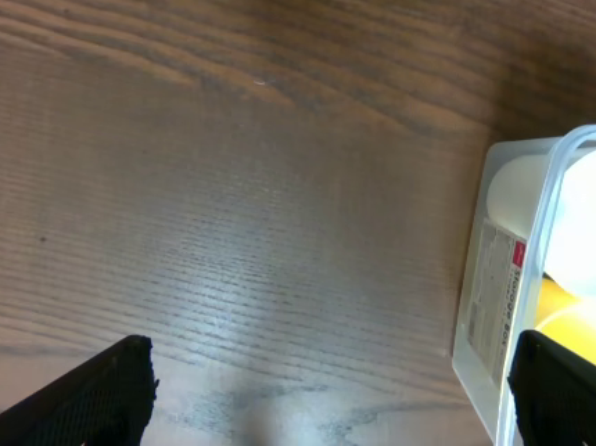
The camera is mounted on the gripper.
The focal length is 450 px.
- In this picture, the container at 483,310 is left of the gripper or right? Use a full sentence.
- Relative to my fingers, the container at 483,310 is on my right.
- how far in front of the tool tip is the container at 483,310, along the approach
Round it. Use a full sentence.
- The approach-axis offset between the TCP and the container at 483,310 is 5 in.
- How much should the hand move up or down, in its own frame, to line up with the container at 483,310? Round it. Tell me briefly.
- Move 4 in down.
